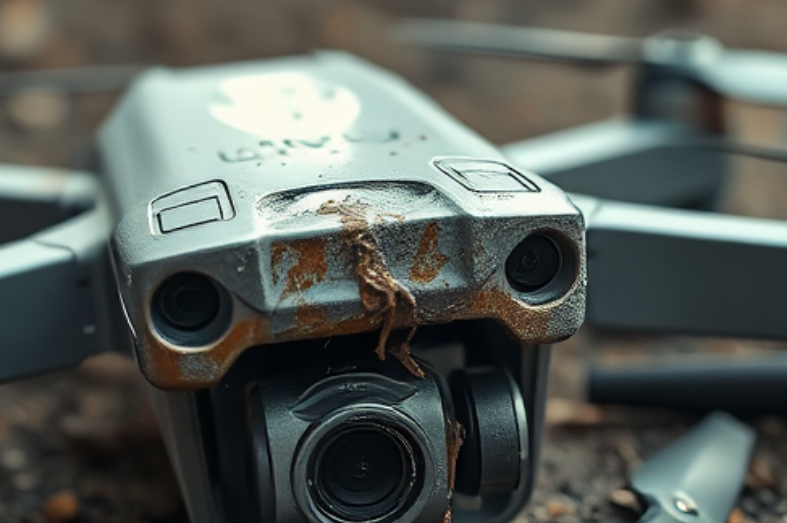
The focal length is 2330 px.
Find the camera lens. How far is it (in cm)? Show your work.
Position in the image: (364, 475)
Edge pixels: (312, 496), (419, 452)
Size in pixels = √((419 - 312)² + (496 - 452)²) = 116 px
Real size ≈ 2.4 cm
Distance from the camera = focal length · real size / size in pixels = 2330 · 2.4 / 116 = 48.2 cm
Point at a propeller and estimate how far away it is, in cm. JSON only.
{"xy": [731, 71], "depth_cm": 63.2}
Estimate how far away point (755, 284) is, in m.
0.546
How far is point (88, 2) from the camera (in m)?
0.920
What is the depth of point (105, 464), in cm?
60.1
